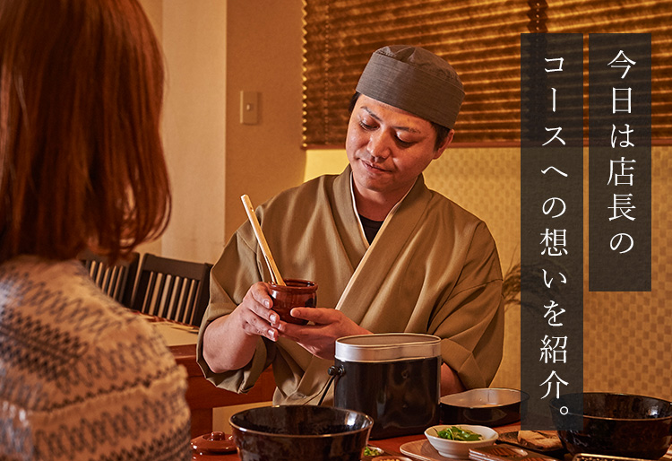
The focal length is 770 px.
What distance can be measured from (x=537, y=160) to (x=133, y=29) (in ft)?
6.98

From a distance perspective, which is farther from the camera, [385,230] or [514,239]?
[514,239]

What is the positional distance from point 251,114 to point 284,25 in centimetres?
42

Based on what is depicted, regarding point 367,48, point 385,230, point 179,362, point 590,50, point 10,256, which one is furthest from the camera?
point 367,48

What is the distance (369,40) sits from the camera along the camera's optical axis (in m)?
3.16

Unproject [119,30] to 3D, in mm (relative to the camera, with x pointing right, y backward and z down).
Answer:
(-178, -636, -164)

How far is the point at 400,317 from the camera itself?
1595mm

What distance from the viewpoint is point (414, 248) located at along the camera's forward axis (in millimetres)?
1621

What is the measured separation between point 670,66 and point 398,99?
1.18 meters

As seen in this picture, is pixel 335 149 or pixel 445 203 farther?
pixel 335 149

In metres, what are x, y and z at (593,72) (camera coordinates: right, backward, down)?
(0.82, -2.46, -0.50)

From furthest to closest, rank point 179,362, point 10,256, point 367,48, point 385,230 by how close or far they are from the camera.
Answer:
point 367,48
point 179,362
point 385,230
point 10,256

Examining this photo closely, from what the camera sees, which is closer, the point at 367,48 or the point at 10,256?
the point at 10,256

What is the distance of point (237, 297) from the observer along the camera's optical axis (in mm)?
1625

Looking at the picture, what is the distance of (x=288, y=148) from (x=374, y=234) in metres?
1.79

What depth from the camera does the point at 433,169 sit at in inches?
117

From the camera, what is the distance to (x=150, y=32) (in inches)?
26.6

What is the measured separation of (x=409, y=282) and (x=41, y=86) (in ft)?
3.59

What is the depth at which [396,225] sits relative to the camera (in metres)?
1.65

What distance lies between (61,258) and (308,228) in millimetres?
1060

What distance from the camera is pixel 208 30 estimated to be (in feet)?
10.9

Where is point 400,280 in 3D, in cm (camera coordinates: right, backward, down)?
(13, -159, 10)

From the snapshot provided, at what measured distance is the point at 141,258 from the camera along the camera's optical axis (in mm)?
3861
